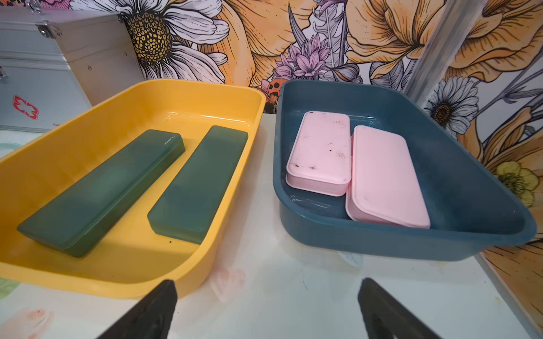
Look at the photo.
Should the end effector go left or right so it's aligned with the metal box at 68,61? The side of the gripper that the metal box at 68,61 is on is the left.
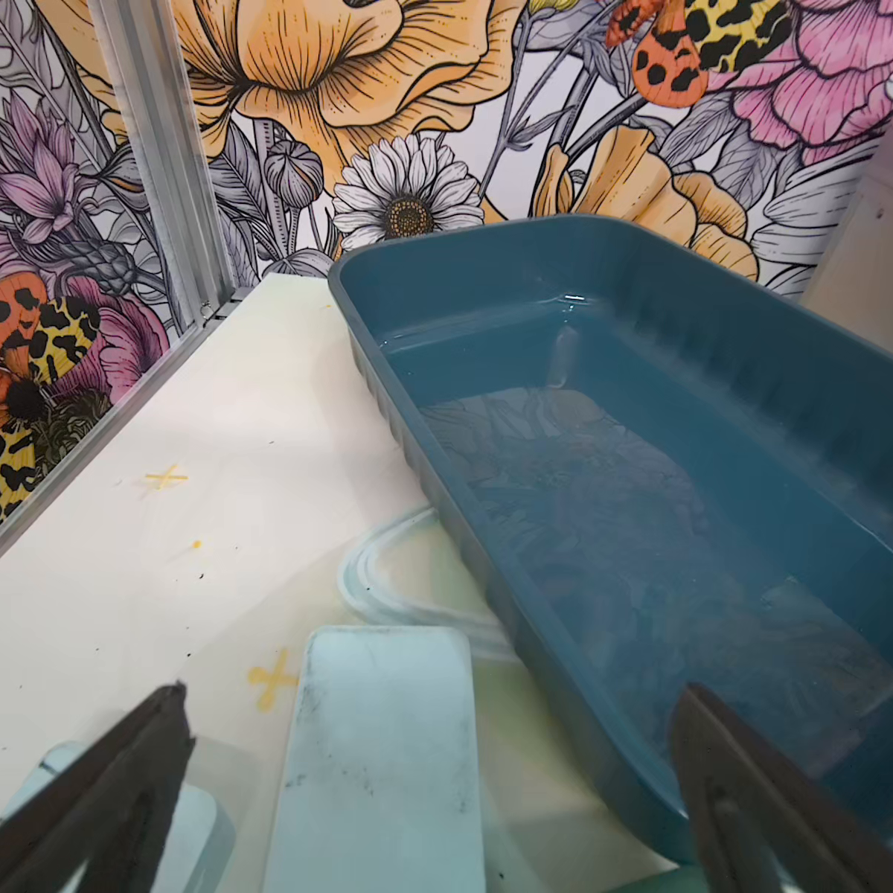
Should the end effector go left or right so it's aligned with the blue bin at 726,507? The side of the gripper that the blue bin at 726,507 is on is the right.
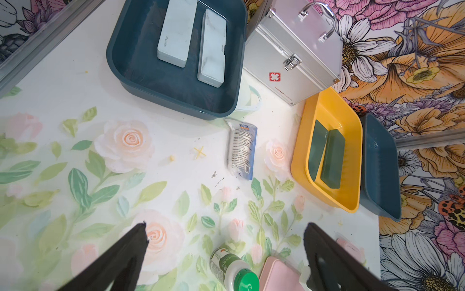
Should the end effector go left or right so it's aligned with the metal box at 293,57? The side of the gripper that the metal box at 293,57 is on is the right.
